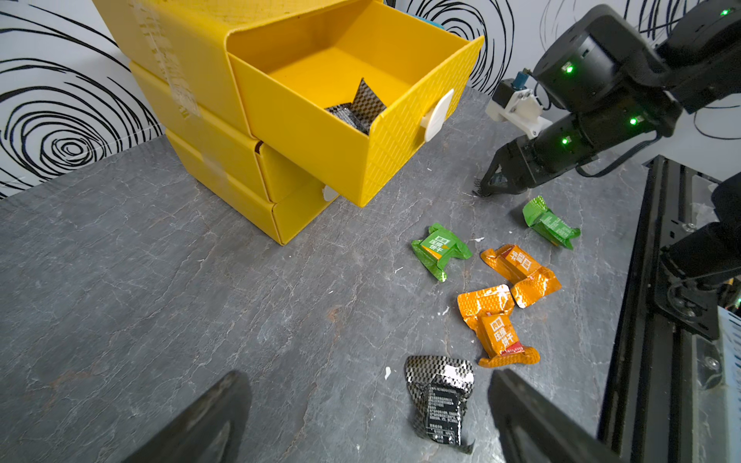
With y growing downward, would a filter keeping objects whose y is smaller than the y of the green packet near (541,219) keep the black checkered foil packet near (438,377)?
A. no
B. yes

A

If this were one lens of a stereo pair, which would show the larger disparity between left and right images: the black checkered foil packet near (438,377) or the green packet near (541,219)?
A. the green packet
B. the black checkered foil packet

B

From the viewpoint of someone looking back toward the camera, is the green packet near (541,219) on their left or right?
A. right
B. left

B

